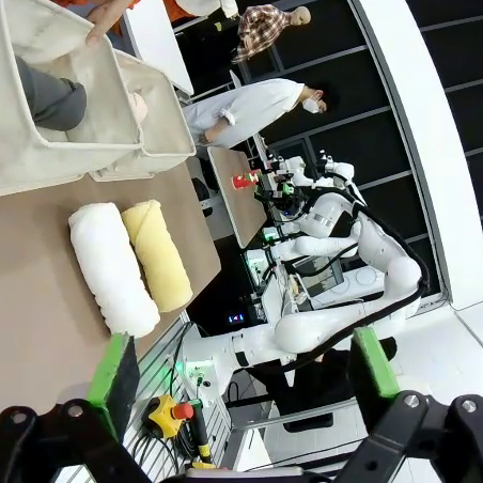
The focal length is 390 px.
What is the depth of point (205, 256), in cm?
112.1
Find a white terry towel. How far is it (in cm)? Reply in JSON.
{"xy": [100, 239], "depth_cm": 53.3}
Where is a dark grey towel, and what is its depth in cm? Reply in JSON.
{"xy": [58, 100], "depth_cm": 49.2}
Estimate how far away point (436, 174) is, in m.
3.804
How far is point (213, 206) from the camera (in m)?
2.375
